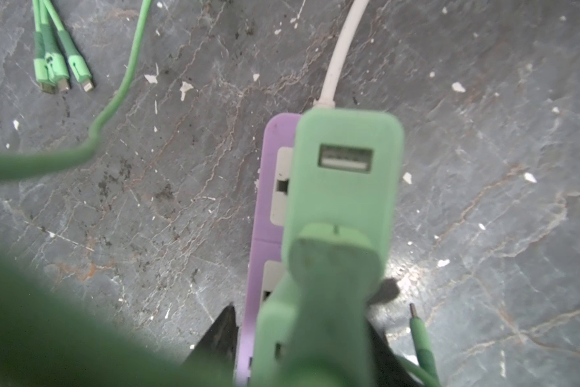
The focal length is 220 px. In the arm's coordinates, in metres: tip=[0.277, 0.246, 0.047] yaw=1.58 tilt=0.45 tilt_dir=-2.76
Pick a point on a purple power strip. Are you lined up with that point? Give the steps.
Purple power strip: pixel (280, 130)
Going straight down, the gripper lands at: (300, 276)
Gap right in the picture: about -0.005 m
Gap up in the picture: about 0.075 m
Picture right, in the arm's axes = (cos(yaw), sin(yaw)) = (cos(1.58), sin(1.58)) = (-0.009, 1.000)
Picture up, in the arm's axes = (-sin(yaw), cos(yaw)) = (-1.000, -0.009)
Move = gap right * picture right + gap up * picture up = -0.005 * (-0.009, 1.000) + 0.075 * (-1.000, -0.009) = (-0.075, -0.006) m
Target = tip + move = (0.277, 0.246) + (-0.075, -0.006) = (0.202, 0.240) m
Distance to move = sqrt((-0.075)^2 + (-0.006)^2) = 0.075 m
Lined up (within 0.02 m)? 0.075 >= 0.02, so no
